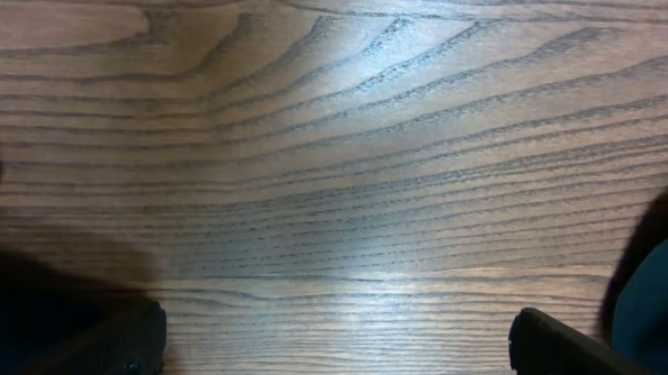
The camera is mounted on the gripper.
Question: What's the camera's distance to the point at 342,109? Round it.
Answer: 0.16 metres

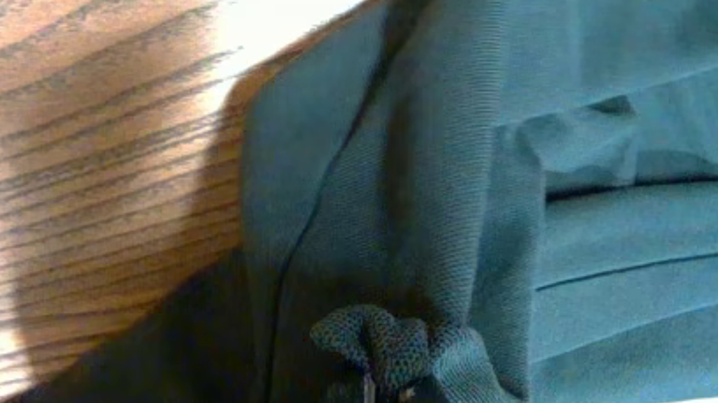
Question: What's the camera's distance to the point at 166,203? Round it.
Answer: 0.19 metres

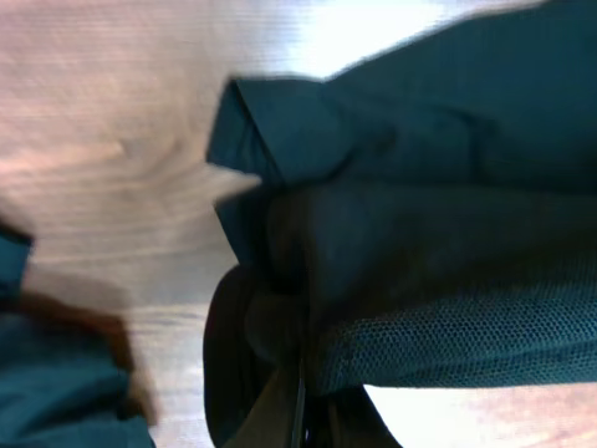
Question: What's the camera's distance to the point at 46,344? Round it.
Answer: 0.27 metres

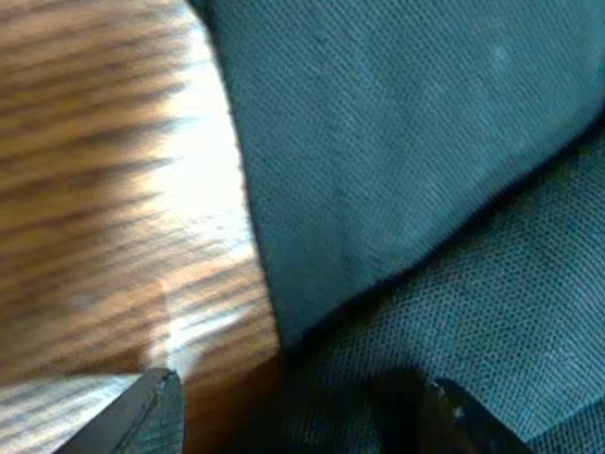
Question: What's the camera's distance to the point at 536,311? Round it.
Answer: 0.10 metres

